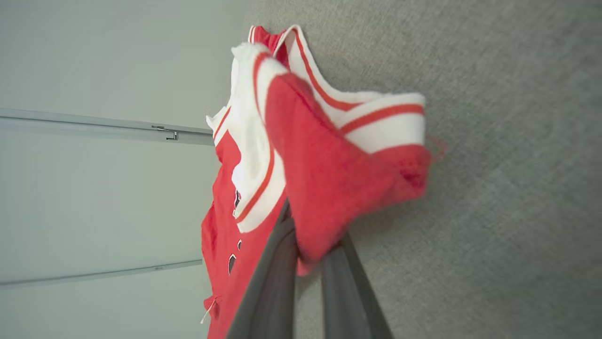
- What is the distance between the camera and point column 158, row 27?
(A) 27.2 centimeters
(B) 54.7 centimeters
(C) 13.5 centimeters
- (B)
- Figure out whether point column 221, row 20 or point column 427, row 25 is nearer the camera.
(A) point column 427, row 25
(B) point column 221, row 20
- (A)
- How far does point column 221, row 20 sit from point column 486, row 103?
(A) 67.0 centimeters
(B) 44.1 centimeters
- (A)
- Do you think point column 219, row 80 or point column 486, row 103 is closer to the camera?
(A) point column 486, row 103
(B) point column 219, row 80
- (A)
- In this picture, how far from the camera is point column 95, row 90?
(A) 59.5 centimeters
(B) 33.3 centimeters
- (A)
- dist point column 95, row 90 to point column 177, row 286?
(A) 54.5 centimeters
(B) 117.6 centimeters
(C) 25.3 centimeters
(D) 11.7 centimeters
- (B)
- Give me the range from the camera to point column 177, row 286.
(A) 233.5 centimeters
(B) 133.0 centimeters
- (B)
